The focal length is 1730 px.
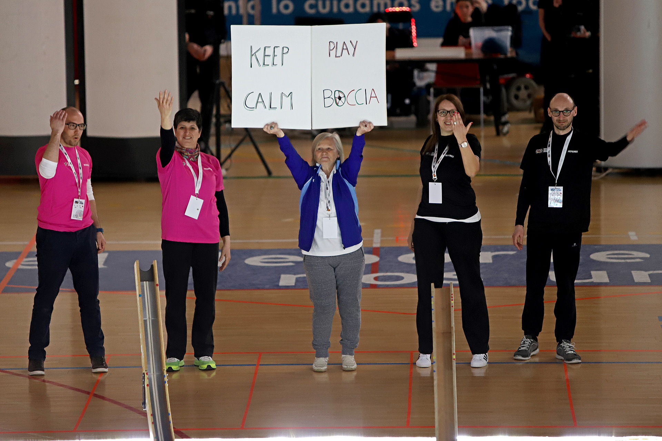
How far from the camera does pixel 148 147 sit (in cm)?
2727

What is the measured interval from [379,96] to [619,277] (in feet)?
19.1

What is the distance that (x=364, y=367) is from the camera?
11.1 metres

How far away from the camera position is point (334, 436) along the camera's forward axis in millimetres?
7988

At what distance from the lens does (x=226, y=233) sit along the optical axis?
11.3 metres

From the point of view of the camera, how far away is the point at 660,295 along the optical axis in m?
14.1

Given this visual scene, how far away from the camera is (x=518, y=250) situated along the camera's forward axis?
17.7 m

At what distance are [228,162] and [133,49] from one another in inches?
205

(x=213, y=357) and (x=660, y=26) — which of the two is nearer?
(x=213, y=357)

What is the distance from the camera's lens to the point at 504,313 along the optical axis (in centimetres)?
1343

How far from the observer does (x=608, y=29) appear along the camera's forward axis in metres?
24.9

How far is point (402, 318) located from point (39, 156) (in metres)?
3.73

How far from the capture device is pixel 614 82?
25203 millimetres

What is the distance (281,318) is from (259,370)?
2.40 m

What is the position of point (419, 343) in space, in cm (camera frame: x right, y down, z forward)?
(57, 79, 1105)

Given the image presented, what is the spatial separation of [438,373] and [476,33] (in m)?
28.3

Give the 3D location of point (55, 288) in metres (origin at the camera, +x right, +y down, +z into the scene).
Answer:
(-1.73, 0.43, 10.85)

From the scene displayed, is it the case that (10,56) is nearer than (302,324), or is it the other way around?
(302,324)

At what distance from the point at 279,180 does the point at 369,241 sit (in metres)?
9.00

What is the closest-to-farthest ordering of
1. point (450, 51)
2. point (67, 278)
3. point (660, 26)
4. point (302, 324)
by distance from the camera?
point (302, 324) → point (67, 278) → point (660, 26) → point (450, 51)

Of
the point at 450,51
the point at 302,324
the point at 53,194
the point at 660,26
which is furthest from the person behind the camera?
the point at 450,51

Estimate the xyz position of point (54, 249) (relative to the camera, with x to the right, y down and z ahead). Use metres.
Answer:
(-1.71, 0.18, 10.70)

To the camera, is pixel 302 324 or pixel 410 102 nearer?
pixel 302 324
